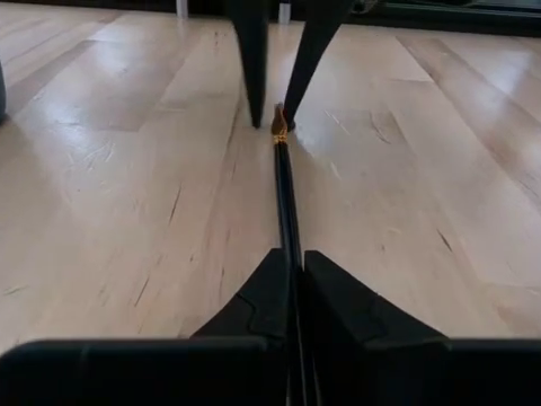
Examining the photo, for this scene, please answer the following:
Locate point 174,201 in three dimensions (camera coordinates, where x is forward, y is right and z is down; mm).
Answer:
(164, -44, -1)

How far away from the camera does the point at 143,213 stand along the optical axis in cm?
15.7

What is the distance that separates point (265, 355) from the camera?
0.04 meters

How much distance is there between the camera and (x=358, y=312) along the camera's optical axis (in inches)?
2.66

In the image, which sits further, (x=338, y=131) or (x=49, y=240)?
(x=338, y=131)

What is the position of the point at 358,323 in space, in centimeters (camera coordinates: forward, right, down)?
(6.4, 1.5, 2.1)

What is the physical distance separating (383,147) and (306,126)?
0.05 metres

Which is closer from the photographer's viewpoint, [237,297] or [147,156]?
[237,297]

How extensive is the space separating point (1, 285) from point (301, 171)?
13.7 centimetres

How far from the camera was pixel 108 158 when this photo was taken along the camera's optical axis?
18.8 cm

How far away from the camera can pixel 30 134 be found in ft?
0.66

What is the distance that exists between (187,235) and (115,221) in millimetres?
32

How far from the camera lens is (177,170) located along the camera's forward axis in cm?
18.4

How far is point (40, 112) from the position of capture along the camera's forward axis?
0.732 ft

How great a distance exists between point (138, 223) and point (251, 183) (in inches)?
2.29

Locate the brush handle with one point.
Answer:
(286, 203)

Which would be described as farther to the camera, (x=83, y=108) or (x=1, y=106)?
(x=83, y=108)

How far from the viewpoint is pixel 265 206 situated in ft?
0.55
